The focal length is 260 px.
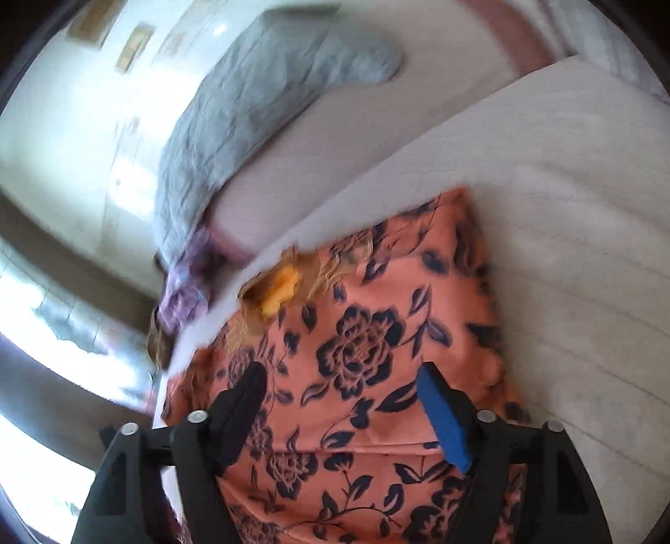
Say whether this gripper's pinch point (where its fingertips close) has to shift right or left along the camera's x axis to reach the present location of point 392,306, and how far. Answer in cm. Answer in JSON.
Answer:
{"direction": "right", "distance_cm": 3.5}

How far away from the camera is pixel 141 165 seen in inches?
24.08

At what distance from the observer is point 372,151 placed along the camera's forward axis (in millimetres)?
308

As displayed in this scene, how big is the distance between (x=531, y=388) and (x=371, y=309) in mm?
117

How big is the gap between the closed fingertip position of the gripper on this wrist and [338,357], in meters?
0.053

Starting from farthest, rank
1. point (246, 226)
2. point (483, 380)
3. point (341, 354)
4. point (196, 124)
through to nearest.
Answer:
point (246, 226) → point (196, 124) → point (341, 354) → point (483, 380)

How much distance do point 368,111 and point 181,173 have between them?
0.315 meters

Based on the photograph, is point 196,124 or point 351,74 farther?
point 196,124

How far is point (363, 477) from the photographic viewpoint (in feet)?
0.428

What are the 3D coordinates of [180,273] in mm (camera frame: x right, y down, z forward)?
(-350, -39, 498)

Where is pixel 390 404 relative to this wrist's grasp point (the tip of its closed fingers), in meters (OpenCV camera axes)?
(0.029, 0.028, 0.005)

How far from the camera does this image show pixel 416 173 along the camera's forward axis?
24.1cm

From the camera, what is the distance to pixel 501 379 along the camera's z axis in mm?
98

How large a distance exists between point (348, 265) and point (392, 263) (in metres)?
0.059

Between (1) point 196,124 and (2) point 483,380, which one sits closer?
(2) point 483,380

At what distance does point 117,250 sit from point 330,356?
1.374 m

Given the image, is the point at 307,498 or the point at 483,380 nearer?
the point at 483,380

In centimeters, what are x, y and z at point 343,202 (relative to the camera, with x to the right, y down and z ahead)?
(0.8, -11.6, 32.5)

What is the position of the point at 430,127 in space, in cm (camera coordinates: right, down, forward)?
(11.9, -21.0, 26.6)

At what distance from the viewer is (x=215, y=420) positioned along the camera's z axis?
2.69 inches

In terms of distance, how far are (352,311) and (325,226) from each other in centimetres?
16.4

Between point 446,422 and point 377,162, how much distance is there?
32.8 cm

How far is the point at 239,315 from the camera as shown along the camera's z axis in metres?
0.361

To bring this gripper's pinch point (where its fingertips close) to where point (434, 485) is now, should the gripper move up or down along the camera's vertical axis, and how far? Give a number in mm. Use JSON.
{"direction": "down", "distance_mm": 66}

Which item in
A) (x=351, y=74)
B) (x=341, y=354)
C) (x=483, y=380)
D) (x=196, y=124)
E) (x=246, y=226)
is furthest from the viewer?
(x=246, y=226)

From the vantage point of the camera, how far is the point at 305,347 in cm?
20.8

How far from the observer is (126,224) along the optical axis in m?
0.821
